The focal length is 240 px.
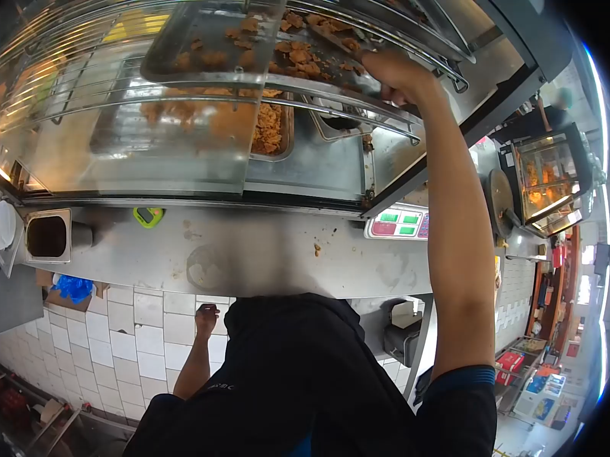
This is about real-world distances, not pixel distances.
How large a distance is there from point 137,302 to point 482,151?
201.9cm

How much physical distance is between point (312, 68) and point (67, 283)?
1238 millimetres

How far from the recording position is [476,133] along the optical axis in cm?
22.5

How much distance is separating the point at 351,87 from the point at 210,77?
7.46 inches

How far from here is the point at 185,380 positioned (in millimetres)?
386

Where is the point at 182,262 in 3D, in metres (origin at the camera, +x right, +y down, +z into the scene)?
(-0.275, 0.076, 0.475)

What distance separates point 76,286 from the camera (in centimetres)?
67.6

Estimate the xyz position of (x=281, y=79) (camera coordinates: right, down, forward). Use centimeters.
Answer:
(-2.1, -15.8, 21.1)

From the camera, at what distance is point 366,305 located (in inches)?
52.09

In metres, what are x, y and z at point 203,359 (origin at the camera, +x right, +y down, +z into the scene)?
(-0.242, 0.324, 0.472)

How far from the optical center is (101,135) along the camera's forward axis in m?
0.30

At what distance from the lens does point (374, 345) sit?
1.32m

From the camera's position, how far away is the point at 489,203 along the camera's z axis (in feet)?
2.77

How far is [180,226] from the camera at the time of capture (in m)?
0.48

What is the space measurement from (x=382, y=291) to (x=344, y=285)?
129 millimetres

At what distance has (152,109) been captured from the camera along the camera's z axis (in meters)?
0.34
